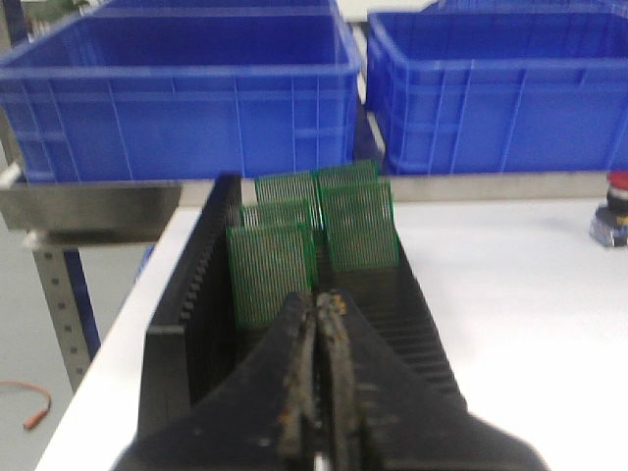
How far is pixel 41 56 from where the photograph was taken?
0.601m

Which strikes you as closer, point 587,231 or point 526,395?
point 526,395

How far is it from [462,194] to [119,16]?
0.584m

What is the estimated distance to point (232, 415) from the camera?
64 mm

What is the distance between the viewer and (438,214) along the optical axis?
1.905 feet

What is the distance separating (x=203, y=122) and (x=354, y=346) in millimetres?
490

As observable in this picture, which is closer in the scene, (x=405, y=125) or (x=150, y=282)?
(x=150, y=282)

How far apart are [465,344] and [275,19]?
1.942 feet

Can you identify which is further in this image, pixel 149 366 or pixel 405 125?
pixel 405 125

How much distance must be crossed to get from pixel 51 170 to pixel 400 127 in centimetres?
40.4

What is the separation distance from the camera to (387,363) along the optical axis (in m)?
0.079

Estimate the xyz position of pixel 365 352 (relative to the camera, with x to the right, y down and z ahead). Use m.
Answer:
(0.009, 0.023, 0.082)

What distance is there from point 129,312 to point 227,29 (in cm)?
52.1

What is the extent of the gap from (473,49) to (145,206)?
57.4cm

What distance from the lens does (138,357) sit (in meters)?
0.365

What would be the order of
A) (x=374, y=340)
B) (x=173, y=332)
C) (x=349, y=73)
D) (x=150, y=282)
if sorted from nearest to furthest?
(x=374, y=340)
(x=173, y=332)
(x=150, y=282)
(x=349, y=73)

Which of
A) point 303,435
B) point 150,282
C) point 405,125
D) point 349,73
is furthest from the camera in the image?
point 405,125

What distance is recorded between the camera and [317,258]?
42.2cm

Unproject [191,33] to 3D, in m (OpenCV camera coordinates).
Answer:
(-0.195, -0.289, 0.773)

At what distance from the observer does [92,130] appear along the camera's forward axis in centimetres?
53.3

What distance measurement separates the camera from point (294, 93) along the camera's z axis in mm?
528

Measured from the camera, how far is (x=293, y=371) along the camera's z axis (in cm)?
7.7

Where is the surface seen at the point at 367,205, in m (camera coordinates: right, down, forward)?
(0.045, -0.009, 0.408)
